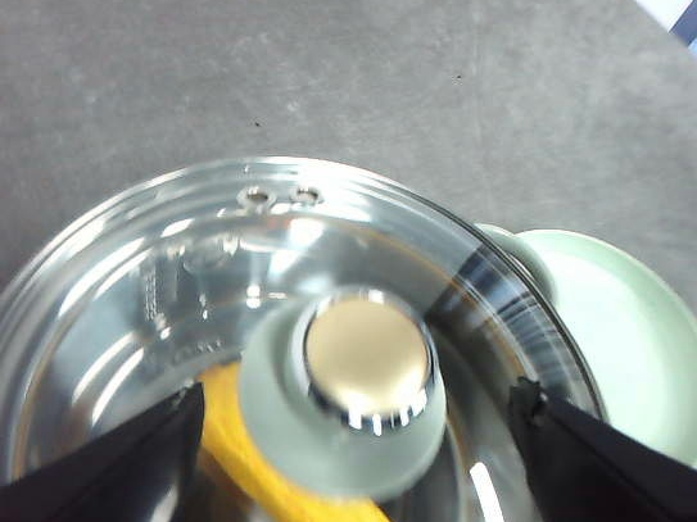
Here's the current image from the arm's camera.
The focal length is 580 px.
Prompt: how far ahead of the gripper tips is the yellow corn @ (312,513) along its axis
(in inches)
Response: 3.3

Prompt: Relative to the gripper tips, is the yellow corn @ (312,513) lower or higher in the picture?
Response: lower

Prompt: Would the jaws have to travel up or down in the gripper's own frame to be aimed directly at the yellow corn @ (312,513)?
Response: down

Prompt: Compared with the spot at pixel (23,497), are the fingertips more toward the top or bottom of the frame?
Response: top

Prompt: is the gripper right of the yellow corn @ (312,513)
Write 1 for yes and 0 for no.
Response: 1

